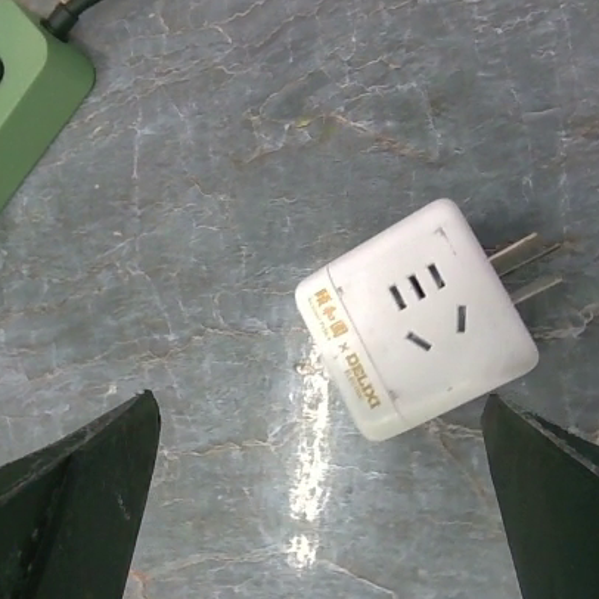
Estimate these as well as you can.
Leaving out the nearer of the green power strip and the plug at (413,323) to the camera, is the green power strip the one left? yes
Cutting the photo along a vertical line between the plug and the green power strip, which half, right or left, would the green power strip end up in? left
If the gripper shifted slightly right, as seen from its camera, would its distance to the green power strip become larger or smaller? larger
